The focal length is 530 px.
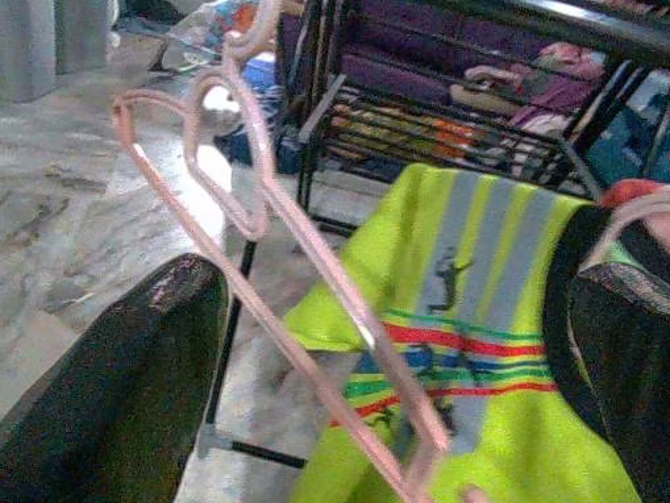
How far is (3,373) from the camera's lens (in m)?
0.940

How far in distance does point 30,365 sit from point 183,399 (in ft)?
3.386

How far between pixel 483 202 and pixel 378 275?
11.9cm

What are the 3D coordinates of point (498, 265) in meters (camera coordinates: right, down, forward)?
(0.097, 0.008, 0.313)

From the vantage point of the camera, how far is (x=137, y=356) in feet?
0.226

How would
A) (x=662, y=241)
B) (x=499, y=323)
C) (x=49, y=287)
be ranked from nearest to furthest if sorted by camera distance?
(x=662, y=241) < (x=499, y=323) < (x=49, y=287)

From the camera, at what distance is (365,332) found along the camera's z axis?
194 millimetres

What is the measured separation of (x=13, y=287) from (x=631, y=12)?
1.187 metres

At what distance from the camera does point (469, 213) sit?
33.0 cm

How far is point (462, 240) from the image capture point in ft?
1.099

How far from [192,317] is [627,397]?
2.73 inches

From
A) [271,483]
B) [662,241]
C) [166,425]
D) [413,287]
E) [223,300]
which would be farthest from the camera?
[271,483]

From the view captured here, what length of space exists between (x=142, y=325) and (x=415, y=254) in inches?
12.25

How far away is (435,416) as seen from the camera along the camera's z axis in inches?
7.32

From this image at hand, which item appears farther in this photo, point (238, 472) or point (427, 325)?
point (238, 472)

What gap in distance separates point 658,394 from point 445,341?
285mm

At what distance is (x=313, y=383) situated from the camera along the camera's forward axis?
23.1 cm

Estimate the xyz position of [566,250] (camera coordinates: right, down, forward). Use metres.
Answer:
(0.121, 0.000, 0.274)

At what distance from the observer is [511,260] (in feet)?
0.998

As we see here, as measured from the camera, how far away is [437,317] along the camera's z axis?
36.0 cm

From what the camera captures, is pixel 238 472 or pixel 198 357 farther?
pixel 238 472

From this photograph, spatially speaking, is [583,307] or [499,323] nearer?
[583,307]

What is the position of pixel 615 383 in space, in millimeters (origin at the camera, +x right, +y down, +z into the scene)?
(46, 22, 86)
